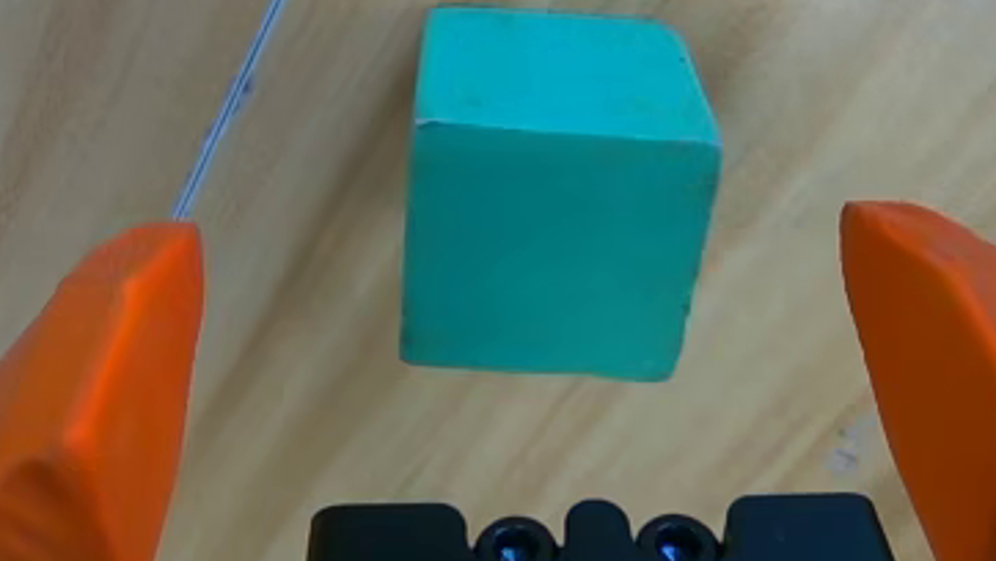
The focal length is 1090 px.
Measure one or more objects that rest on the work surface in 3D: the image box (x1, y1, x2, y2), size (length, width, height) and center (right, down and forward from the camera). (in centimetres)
green cube: [402, 8, 721, 380]; [4.1, 3.9, 4.1]; [0.7, -1.6, 16.4] cm

